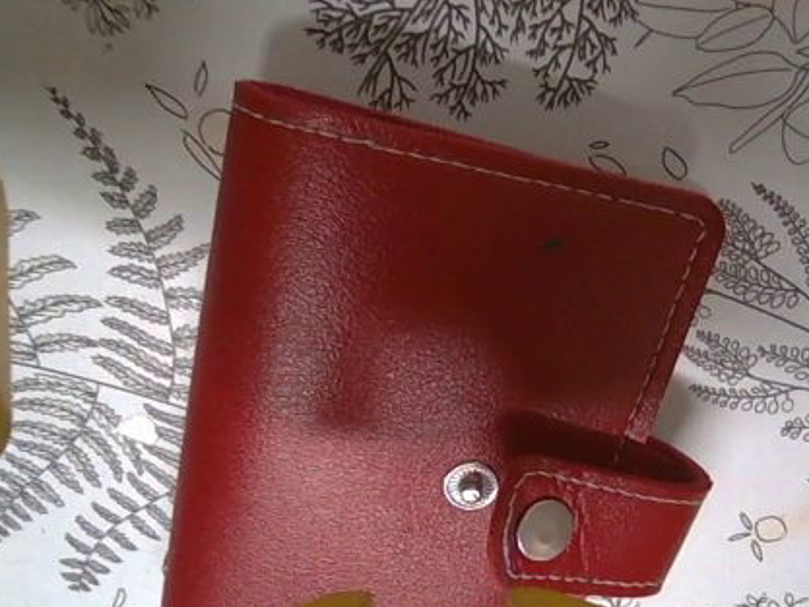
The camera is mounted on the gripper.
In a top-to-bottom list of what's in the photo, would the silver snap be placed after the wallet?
yes
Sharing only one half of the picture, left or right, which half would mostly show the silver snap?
right
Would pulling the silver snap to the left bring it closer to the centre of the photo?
yes
